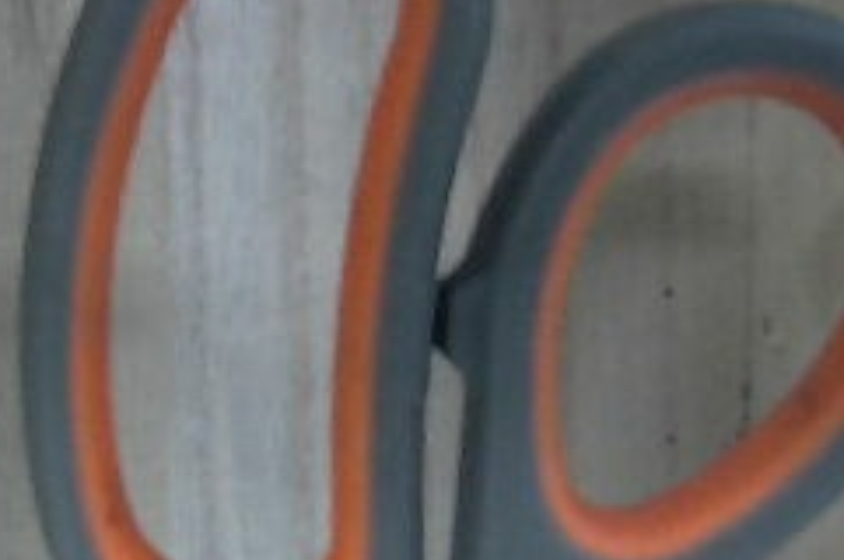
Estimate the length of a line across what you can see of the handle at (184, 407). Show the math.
Physical size ~ 3.6 cm
Edge pixels: (24, 394), (422, 427)
Size in the image = sqrt((422 - 24)**2 + (427 - 394)**2) = 399 px
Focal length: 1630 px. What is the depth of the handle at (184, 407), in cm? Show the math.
Distance = focal length * physical size / size in the image = 1630 * 3.6 / 399 = 14.7 cm
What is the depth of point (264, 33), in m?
0.204
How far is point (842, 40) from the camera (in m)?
0.135
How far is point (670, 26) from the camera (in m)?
0.134
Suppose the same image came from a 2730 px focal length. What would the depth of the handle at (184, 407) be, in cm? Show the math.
Distance = focal length * physical size / size in the image = 2730 * 3.6 / 399 = 24.6 cm
